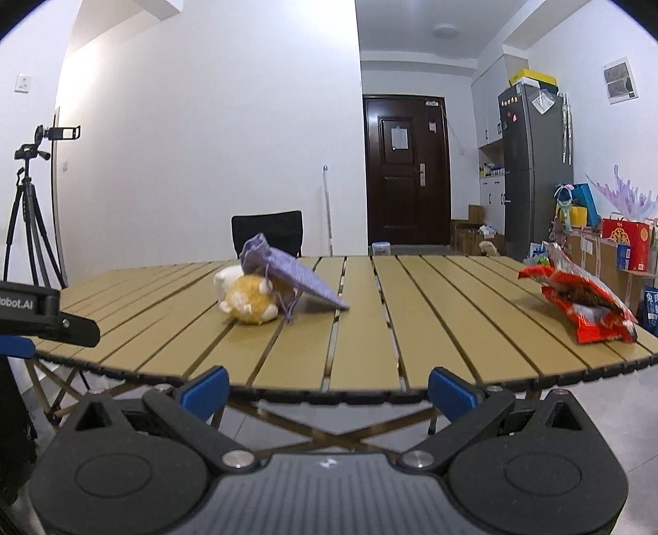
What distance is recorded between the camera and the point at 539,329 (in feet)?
0.91

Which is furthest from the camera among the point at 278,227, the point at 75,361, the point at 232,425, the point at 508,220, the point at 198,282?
the point at 508,220

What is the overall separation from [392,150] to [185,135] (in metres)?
2.84

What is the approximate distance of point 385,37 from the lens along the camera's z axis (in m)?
2.72

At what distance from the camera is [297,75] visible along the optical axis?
1568 mm

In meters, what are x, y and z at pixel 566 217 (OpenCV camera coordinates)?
(1.817, -0.622, 1.767)

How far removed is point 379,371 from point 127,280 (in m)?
0.67

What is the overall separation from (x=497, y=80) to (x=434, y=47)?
3.181 feet

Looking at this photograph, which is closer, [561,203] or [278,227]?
[278,227]

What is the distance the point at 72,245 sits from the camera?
203.0cm

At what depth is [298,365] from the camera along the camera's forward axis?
250mm

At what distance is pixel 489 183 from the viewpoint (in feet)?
11.11

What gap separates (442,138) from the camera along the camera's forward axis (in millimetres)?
3566

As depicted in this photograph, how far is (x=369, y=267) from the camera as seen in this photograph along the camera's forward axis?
0.60m

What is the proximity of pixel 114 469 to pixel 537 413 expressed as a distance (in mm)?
106

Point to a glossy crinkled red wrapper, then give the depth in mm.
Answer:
(584, 305), 258 mm

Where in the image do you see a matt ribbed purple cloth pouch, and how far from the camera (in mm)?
(288, 275), 327 mm

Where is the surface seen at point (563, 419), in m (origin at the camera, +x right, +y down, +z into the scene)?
(0.070, 0.037, 0.067)

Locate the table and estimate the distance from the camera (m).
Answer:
(362, 329), 0.314 m
